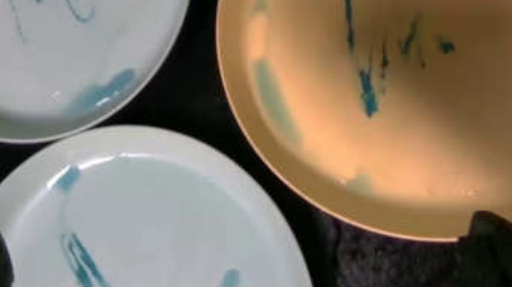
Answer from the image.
Question: If this photo were rotated 90 degrees counterclockwise, would the yellow plate at (452, 24) end up nearer the bottom or top?
Answer: Top

Question: Pulling the yellow plate at (452, 24) to centre it in the picture: is the leading edge its left or right side?
Answer: Left

